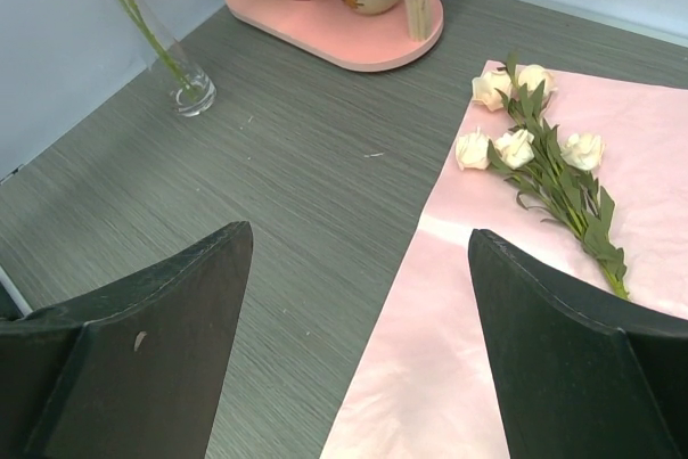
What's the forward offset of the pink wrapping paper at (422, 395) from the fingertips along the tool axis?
2.2 centimetres
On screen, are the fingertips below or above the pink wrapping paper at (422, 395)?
above
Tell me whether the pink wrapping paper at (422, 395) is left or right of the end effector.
right
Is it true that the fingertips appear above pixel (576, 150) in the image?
no
